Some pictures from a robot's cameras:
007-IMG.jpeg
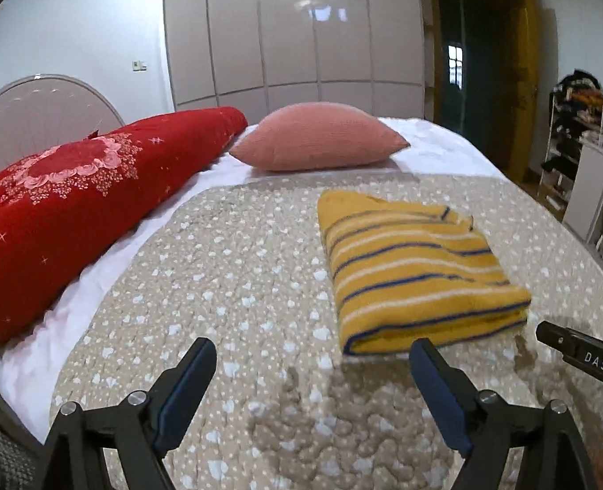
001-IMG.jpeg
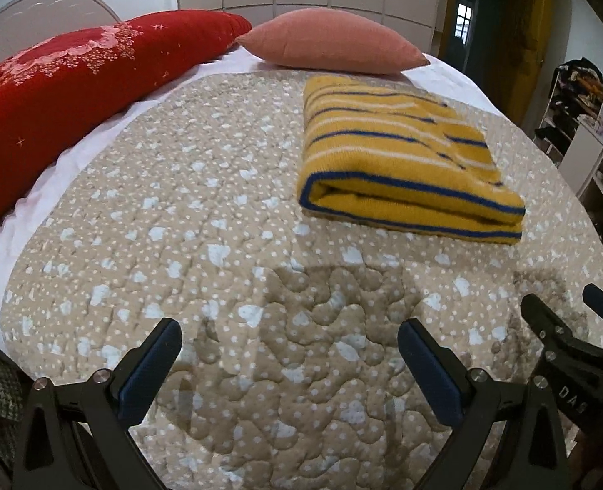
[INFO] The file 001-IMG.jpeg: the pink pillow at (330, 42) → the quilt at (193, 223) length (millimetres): 504
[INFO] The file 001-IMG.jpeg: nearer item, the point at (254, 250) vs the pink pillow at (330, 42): point at (254, 250)
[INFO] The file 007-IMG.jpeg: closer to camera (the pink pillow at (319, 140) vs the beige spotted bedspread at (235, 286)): beige spotted bedspread
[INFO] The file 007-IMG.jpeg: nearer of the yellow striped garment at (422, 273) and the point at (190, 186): yellow striped garment at (422, 273)
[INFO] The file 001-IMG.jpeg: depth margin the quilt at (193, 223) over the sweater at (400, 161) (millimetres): 31
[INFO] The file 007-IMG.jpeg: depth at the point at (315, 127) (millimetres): 601
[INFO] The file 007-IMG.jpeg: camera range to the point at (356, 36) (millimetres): 1648
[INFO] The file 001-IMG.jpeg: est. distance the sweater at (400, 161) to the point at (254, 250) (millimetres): 115
